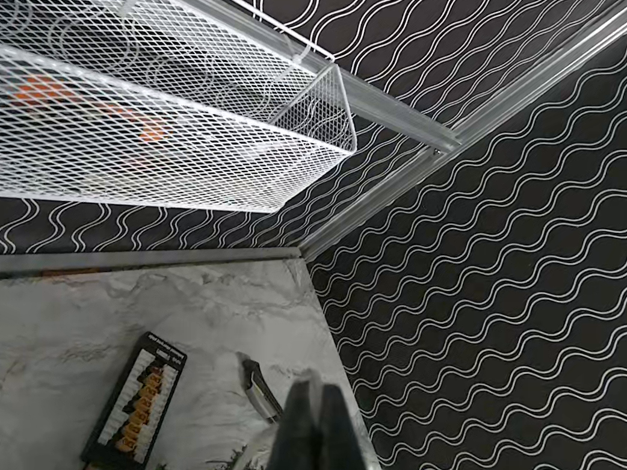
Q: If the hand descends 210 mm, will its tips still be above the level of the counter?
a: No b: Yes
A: b: Yes
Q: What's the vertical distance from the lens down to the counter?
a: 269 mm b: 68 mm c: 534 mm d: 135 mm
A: c: 534 mm
